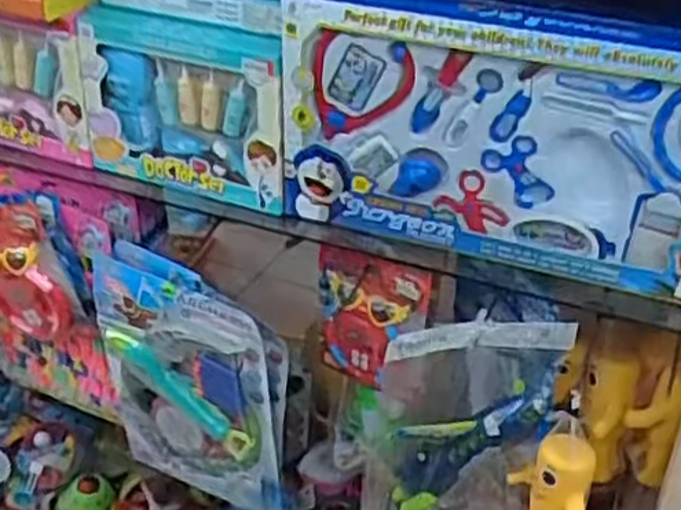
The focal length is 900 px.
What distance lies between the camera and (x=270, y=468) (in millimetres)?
1267

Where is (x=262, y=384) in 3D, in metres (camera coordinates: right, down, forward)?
(-0.105, 0.173, 1.211)

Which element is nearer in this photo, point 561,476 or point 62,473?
point 561,476

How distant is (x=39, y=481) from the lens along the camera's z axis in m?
1.65

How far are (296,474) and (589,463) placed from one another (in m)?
0.77

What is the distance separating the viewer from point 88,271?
1.31 meters

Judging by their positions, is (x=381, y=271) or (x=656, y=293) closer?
(x=656, y=293)

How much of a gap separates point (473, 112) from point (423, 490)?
51.2 cm

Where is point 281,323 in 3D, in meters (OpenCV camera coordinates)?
(-0.162, 0.189, 2.487)

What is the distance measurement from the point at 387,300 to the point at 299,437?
573 mm

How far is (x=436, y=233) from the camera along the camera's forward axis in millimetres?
1013

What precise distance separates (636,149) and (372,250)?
34.1 cm

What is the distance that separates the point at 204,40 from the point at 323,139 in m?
0.18

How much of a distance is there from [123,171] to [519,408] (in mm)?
578

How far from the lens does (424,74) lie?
3.117 feet

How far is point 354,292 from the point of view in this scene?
1.22 meters

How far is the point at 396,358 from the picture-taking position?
41.32 inches

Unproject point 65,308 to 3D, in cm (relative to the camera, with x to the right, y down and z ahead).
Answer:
(-39.7, 7.7, 131.8)

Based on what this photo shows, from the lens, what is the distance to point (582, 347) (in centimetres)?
113.7

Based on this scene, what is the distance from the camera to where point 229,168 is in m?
1.10

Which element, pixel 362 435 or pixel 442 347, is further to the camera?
pixel 362 435

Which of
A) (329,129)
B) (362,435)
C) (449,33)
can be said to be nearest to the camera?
(449,33)

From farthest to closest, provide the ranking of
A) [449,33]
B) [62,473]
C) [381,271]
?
[62,473] > [381,271] > [449,33]
